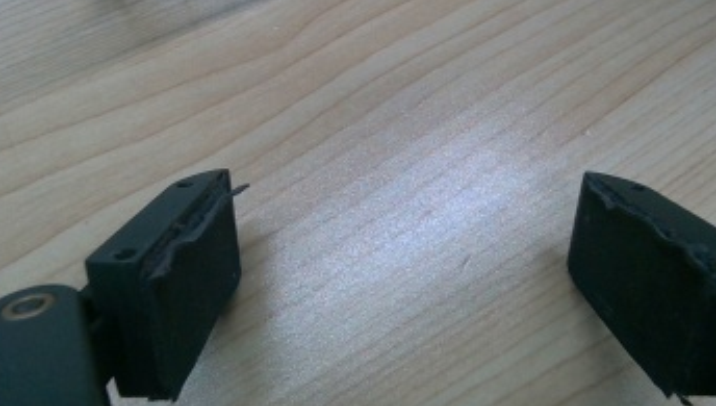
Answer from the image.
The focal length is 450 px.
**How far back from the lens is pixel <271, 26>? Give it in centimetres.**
13.7 cm.

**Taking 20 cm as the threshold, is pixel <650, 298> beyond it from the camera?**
No.

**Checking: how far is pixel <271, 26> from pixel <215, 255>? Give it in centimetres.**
About 8.4 cm, straight-line.

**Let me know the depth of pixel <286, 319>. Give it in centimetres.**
10.0 cm, roughly.

